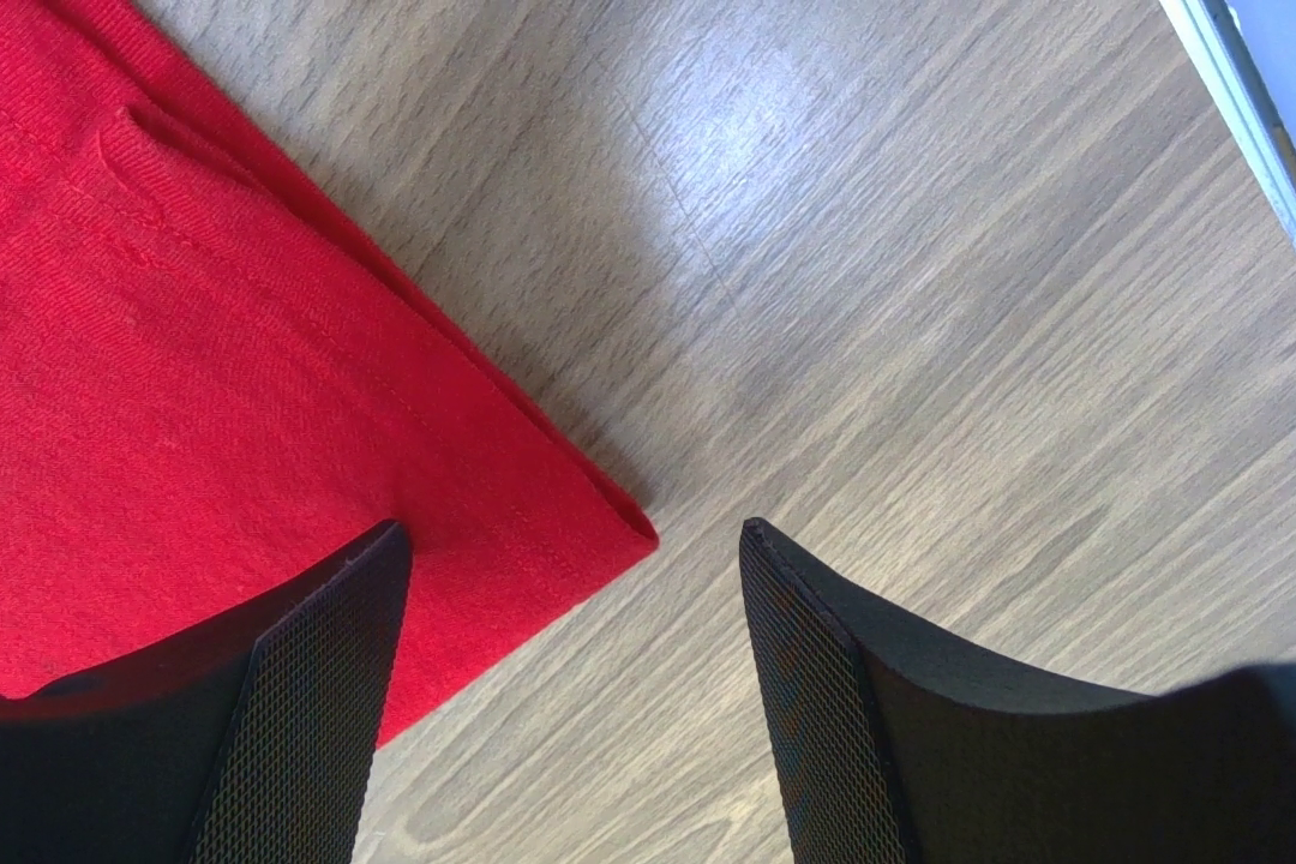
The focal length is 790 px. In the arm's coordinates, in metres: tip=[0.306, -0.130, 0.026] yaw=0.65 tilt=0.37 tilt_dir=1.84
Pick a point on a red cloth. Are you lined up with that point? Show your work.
Red cloth: at (157, 385)
Going straight down, the gripper lands at: (567, 508)
Error right in the picture ≈ -0.071 m
Error up in the picture ≈ 0.032 m
Picture right, in the arm's axes = (cos(yaw), sin(yaw)) = (cos(0.65), sin(0.65)) = (0.796, 0.605)
Picture up, in the arm's axes = (-sin(yaw), cos(yaw)) = (-0.605, 0.796)
Move = error right * picture right + error up * picture up = -0.071 * (0.796, 0.605) + 0.032 * (-0.605, 0.796) = (-0.076, -0.017) m
New position = tip + move = (0.306, -0.130) + (-0.076, -0.017) = (0.230, -0.147) m
Length of the move = sqrt((-0.076)^2 + (-0.017)^2) = 0.078 m
Lined up (within 0.02 m)? 0.078 >= 0.02, so no
